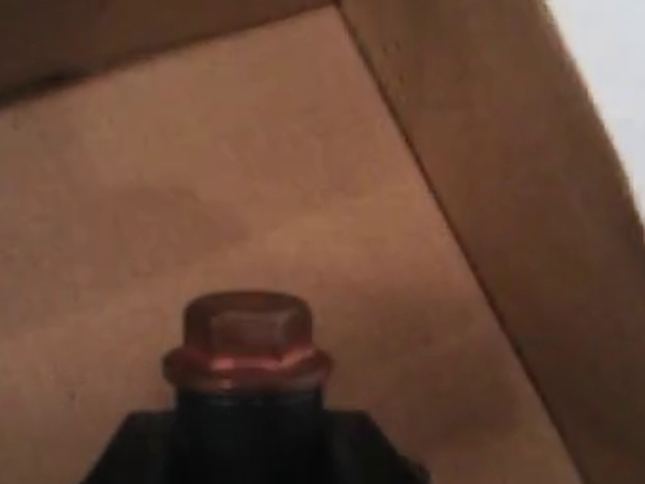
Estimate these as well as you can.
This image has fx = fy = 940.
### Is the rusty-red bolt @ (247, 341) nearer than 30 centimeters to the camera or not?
Yep

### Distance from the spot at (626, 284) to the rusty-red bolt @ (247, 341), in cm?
6.2

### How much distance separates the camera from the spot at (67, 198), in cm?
14.7

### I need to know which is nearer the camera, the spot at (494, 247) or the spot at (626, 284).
spot at (626, 284)

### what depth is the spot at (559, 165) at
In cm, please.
14.1

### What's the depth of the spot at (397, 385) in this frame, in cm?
16.1

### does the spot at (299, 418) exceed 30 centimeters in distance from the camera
Nope

